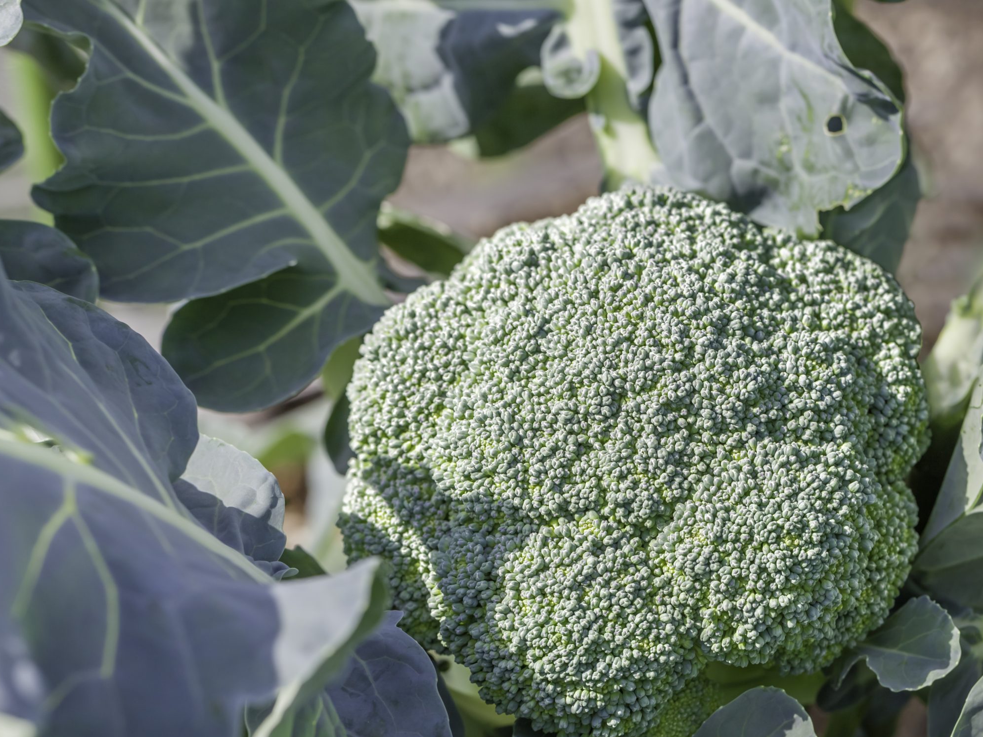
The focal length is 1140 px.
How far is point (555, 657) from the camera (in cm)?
26.0
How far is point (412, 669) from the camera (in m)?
0.25
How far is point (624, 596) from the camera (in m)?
0.26
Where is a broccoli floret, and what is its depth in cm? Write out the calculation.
Position in the image: (638, 462)
Edges: (349, 543), (916, 376)
Span in the image = sqrt((916 - 349)^2 + (543 - 376)^2) = 591 px
True span: about 14.0 cm
Depth = focal length * true span / span in the image = 1140 * 14.0 / 591 = 27.0 cm
